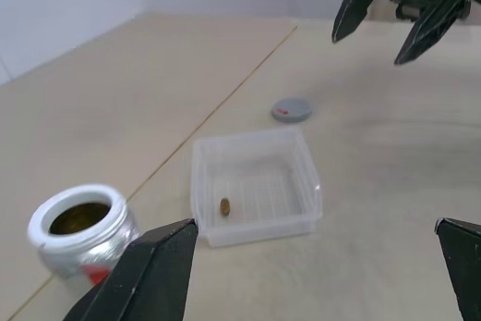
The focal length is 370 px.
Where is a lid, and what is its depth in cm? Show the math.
Pixel: (292, 111)
Edges: (270, 112), (311, 108)
Size in pixels = √((311 − 270)² + (112 − 108)²) = 41 px
Actual size ≈ 5.1 cm
Distance from the camera = focal length × actual size ÷ size in pixels = 370 × 5.1 ÷ 41 = 46.0 cm
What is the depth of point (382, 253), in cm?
28.4
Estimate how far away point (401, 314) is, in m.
0.244
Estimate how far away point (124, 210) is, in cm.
20.9
